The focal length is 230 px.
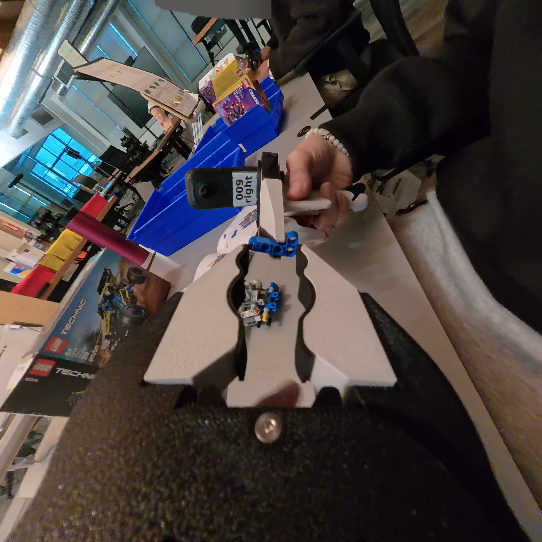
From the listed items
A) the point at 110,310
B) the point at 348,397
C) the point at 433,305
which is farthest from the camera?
the point at 110,310

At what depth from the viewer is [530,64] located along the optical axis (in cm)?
14.7

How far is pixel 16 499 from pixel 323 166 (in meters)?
0.762

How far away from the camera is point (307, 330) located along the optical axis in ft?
0.256

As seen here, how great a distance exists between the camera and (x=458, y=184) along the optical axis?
243 millimetres

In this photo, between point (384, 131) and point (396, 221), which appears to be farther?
point (396, 221)

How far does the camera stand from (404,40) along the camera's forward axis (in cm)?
81.0

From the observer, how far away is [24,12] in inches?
142.28

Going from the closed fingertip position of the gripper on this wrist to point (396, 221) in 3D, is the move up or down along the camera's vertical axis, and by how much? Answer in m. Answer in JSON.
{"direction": "up", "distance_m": 0.063}

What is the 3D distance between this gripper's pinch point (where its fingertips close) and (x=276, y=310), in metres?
0.132

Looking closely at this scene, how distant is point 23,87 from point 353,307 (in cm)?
780.3

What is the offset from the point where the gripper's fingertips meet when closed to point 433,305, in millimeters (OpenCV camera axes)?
(177, 52, 95)

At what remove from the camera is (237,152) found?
56.1 cm

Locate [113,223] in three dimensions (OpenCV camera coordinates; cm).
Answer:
(-159.4, -47.4, 229.5)

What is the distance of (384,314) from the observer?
0.085 metres

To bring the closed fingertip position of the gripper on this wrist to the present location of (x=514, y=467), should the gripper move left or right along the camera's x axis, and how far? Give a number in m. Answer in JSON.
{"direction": "right", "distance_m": 0.137}

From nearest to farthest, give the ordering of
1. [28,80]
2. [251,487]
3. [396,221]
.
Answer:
1. [251,487]
2. [396,221]
3. [28,80]

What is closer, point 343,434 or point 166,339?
point 343,434

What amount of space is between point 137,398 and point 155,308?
0.451 metres

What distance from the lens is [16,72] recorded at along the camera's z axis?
13.679 feet

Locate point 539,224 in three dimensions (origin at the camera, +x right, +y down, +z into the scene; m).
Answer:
(0.188, -0.032, 0.160)

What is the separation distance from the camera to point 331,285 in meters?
0.099

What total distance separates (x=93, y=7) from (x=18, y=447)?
7.408 metres

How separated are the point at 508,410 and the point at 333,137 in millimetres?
297

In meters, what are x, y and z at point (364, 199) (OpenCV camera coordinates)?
(0.100, -0.077, 0.244)

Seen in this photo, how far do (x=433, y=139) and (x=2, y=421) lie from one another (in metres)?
0.684

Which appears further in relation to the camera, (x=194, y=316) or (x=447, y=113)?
(x=447, y=113)
